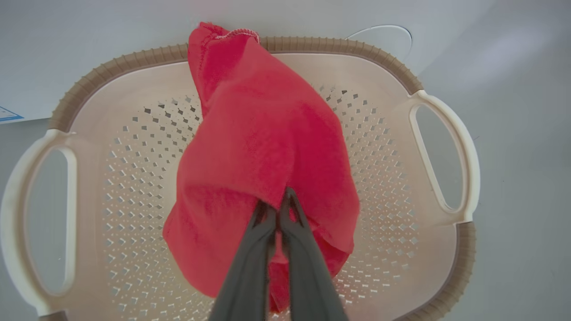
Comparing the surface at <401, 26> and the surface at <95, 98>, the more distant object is the surface at <401, 26>.
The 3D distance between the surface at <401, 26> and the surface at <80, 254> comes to 345 mm.
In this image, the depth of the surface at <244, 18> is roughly 177 mm.
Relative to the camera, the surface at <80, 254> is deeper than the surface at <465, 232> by 22 mm.
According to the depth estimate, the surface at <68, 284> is 143 mm from the camera.
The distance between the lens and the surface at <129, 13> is 154 mm.
